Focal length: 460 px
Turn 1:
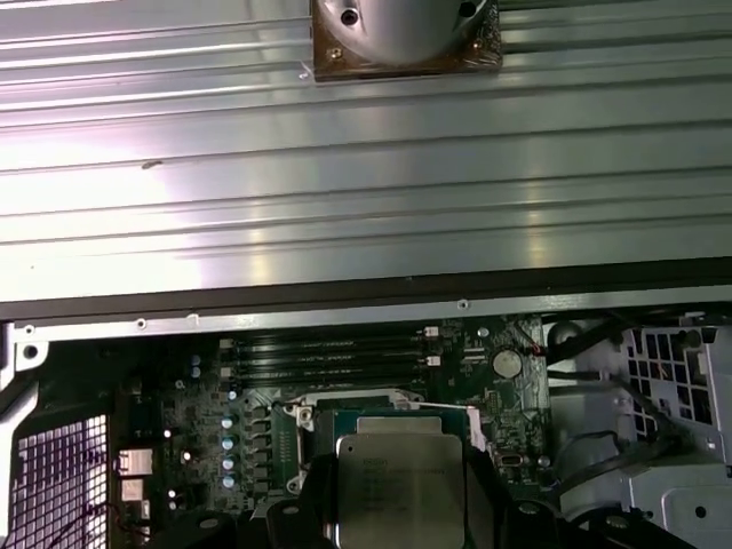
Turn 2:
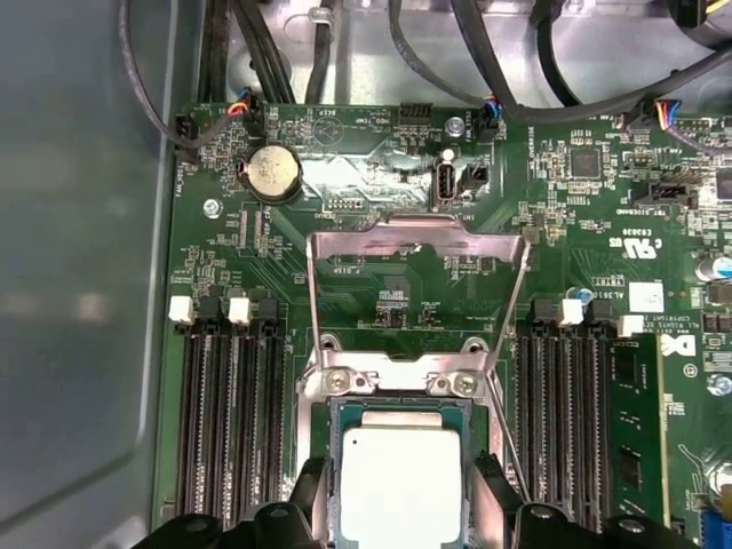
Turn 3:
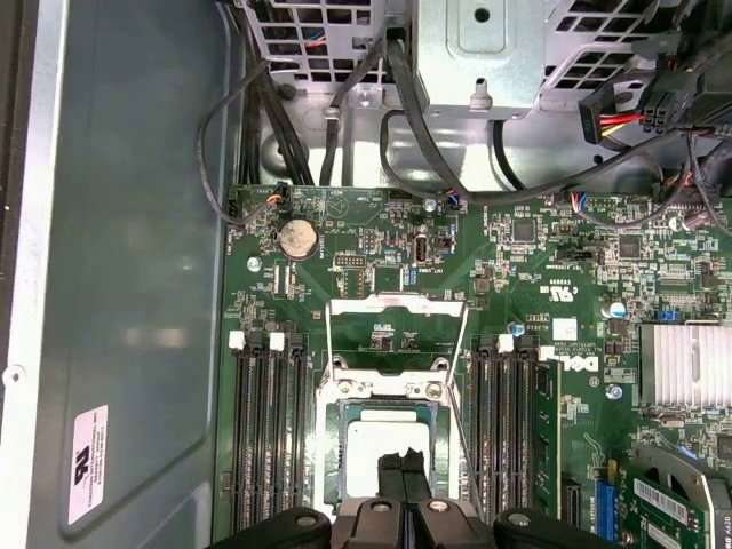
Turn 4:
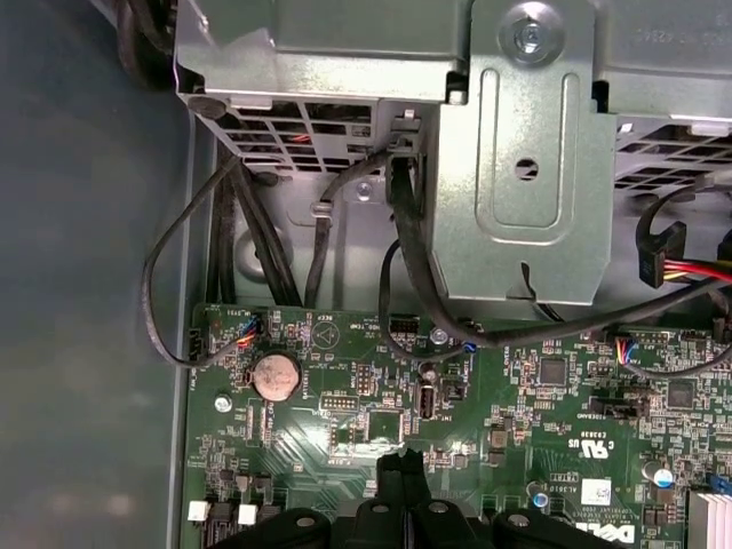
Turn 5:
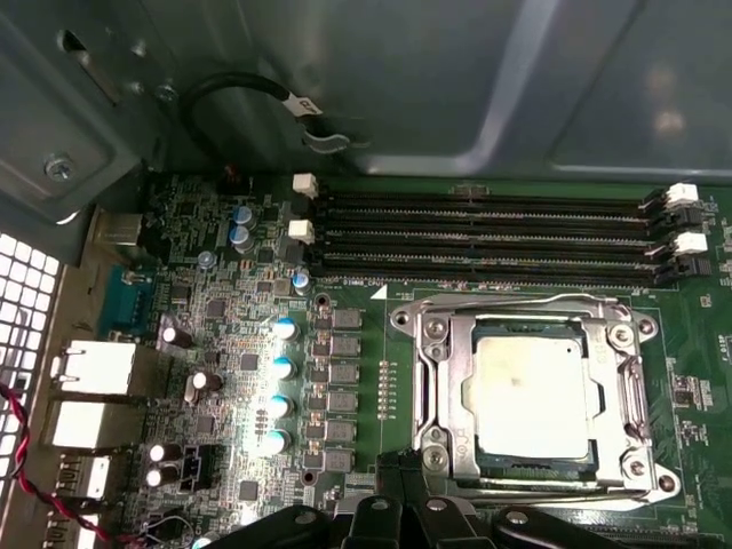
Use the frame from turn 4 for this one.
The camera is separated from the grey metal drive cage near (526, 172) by 0.121 metres.
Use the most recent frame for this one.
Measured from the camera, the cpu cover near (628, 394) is 0.162 metres away.
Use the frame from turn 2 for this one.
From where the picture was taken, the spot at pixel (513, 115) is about 0.166 metres away.
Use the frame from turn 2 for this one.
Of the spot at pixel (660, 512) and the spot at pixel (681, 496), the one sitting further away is the spot at pixel (681, 496).
